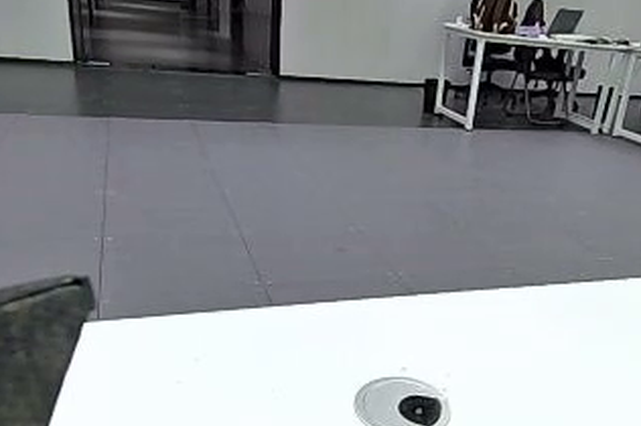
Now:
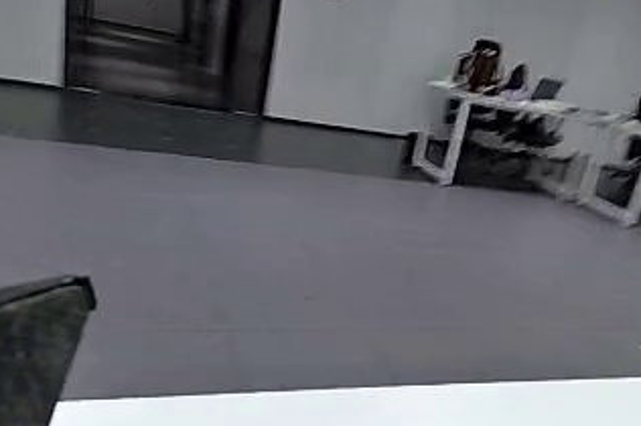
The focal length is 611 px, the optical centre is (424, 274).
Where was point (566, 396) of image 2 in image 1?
[586, 300]
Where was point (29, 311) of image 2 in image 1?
on the gripper
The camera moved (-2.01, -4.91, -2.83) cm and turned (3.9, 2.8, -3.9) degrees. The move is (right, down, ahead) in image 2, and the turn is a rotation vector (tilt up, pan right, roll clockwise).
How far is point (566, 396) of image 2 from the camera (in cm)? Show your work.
In image 1: (586, 300)
Lens distortion: small
Without the rotation = (586, 300) rotated by (-3.9, -2.8, 3.9) degrees = (552, 351)
Disparity in y = 351 − 396 = -45 px
Pixels from centre = 351 − 274 = 77 px
Depth = (focal length × move down − pixels from centre × move ahead) / disparity = (611 × (-4.91) − 77 × (-2.83)) / (-45) = (-3000.01 − (-217.91)) / (-45) = -2782.1 / (-45) = 61.8 cm
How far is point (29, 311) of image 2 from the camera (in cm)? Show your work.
In image 1: it moves with the camera, so can't triangulate
Depth ≈ 8.2 cm
